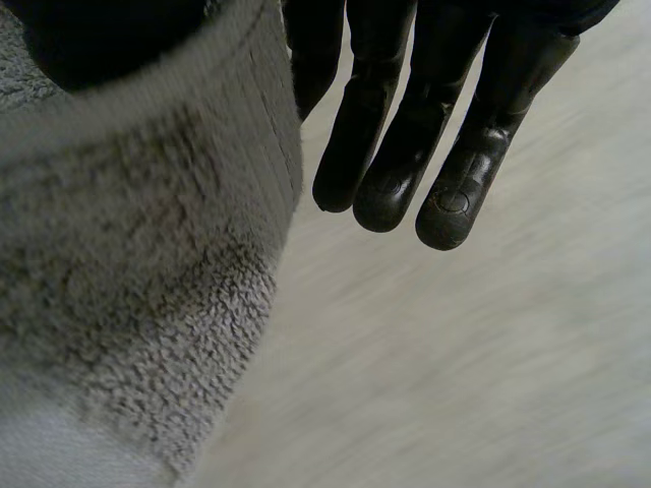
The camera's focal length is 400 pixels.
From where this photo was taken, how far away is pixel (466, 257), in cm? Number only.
52.9
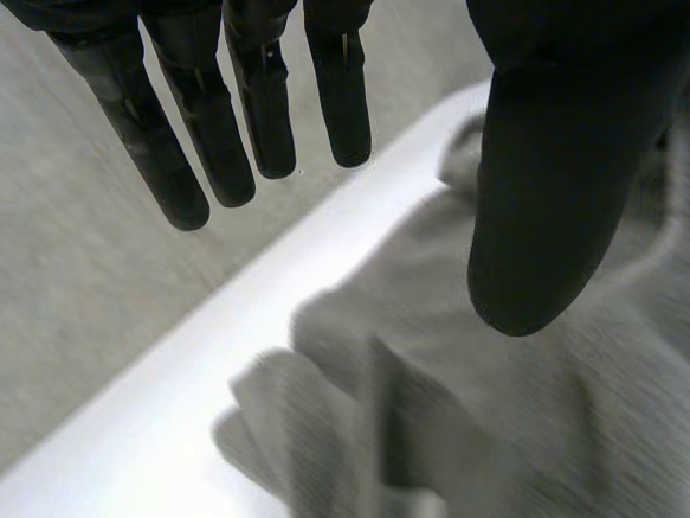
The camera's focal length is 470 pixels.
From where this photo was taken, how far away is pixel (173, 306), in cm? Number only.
72.8
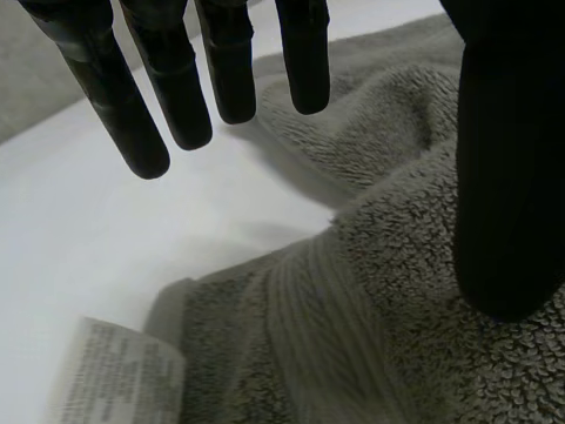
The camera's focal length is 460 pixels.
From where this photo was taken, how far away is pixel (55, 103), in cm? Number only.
65.1
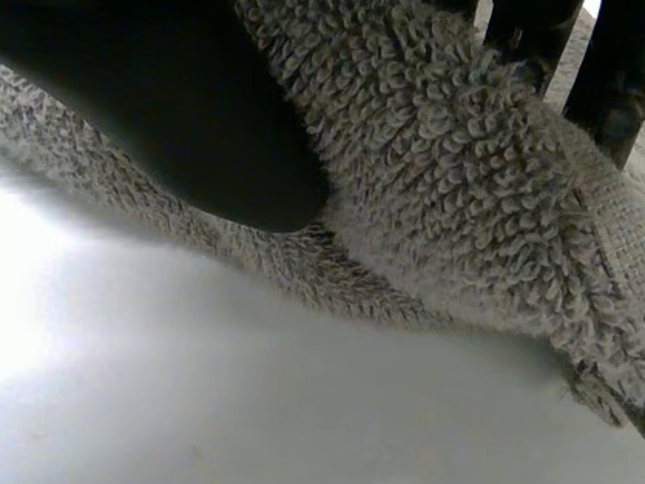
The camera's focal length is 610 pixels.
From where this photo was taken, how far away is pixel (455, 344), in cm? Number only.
15.8
